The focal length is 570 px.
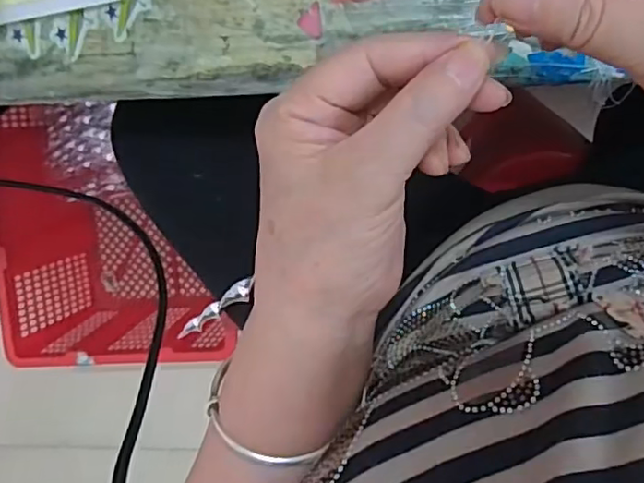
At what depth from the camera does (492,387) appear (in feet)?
0.655

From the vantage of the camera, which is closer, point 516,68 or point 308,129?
point 308,129

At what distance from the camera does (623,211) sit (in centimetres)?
27.9

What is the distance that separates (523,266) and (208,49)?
0.216 meters

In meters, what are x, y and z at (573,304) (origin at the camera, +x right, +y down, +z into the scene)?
(0.098, 0.024, 0.214)

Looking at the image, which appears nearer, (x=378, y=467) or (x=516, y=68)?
(x=378, y=467)

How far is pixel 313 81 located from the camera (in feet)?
0.648

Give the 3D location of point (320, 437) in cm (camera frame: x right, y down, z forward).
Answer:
(0.2, 7.5, 24.1)

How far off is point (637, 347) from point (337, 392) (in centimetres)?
11.4

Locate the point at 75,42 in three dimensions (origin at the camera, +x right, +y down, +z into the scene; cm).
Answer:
(-14.3, -11.9, 35.9)

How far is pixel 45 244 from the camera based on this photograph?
3.371 ft

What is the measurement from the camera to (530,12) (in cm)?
16.2

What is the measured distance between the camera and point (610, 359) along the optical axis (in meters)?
0.187

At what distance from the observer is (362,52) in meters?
0.193

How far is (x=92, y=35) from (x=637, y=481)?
0.353 meters

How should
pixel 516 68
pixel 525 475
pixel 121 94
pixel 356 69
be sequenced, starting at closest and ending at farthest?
pixel 525 475, pixel 356 69, pixel 516 68, pixel 121 94

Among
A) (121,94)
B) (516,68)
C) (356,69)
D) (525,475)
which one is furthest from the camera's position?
(121,94)

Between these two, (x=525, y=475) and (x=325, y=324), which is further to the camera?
(x=325, y=324)

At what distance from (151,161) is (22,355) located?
26.32 inches

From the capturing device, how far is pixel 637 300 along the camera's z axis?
20.0 centimetres

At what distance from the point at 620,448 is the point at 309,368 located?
107 millimetres

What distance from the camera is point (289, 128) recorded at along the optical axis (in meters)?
0.200
